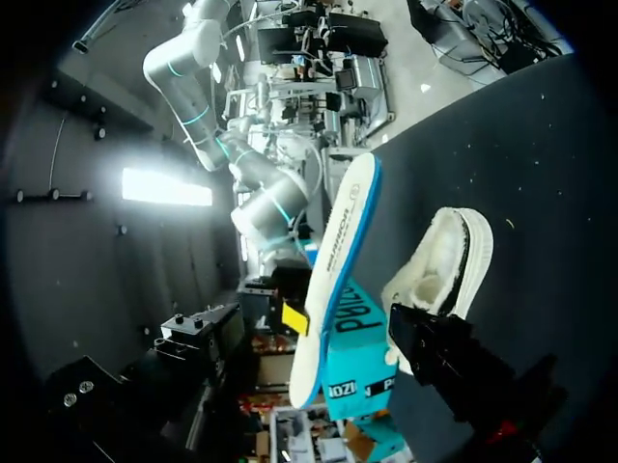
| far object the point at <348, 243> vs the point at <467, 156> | the point at <467, 156> |
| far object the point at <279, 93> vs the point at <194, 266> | the point at <194, 266> |
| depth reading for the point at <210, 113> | 45 cm |
